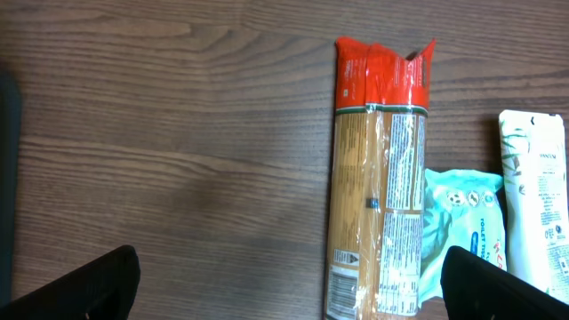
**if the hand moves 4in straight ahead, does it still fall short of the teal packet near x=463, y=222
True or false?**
True

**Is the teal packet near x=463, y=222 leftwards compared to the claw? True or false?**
False

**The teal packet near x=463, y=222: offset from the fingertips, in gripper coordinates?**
Right: 5.9in / down: 3.2in / forward: 4.9in

